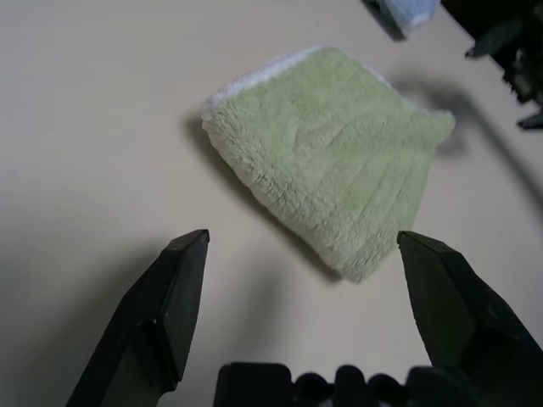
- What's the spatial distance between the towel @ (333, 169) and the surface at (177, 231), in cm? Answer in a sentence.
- Measured point to point, the towel @ (333, 169) and the surface at (177, 231) are 9.6 centimeters apart.
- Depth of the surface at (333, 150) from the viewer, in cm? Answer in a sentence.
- In camera coordinates, the surface at (333, 150) has a depth of 20.3 centimeters.
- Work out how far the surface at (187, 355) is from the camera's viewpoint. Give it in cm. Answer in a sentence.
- From the lens, the surface at (187, 355) is about 9.4 centimeters away.
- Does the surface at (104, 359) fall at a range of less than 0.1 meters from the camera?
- Yes.
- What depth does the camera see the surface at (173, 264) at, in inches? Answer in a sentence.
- The z-distance from the camera to the surface at (173, 264) is 3.7 inches.
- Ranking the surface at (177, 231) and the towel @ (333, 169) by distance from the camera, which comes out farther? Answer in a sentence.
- Seen from the camera, of the surface at (177, 231) and the towel @ (333, 169) the further one is the towel @ (333, 169).
